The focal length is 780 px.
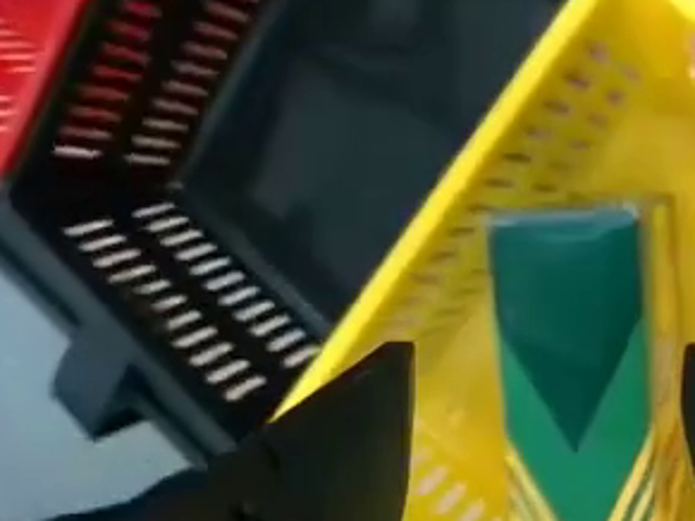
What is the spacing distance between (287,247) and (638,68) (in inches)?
4.90

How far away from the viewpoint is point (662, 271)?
148 mm

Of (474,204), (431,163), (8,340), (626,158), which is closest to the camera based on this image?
(474,204)

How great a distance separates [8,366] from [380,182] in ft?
0.604

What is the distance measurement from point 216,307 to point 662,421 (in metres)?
0.142

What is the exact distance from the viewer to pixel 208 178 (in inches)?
10.48

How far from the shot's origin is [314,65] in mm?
241

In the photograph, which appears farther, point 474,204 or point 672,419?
point 474,204

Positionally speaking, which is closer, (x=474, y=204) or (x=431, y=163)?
(x=474, y=204)

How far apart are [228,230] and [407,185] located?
0.217ft

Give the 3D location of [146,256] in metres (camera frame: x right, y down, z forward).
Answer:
(-0.058, -0.001, 0.244)

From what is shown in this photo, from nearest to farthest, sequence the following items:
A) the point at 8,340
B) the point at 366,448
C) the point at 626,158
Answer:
the point at 366,448, the point at 626,158, the point at 8,340

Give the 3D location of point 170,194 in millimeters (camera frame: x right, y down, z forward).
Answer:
(-57, -22, 269)

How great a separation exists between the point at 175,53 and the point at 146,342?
0.278 feet

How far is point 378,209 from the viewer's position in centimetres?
23.7

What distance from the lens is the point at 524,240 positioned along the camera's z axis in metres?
0.136

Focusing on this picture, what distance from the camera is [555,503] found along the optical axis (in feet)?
0.457

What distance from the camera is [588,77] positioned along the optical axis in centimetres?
16.4

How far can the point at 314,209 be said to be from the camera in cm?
24.8

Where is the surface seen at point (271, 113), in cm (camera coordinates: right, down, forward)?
(-2.3, -4.6, 25.1)

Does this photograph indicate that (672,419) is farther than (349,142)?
No

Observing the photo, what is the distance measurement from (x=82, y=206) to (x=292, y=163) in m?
0.063

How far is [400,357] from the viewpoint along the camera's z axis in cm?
10.1
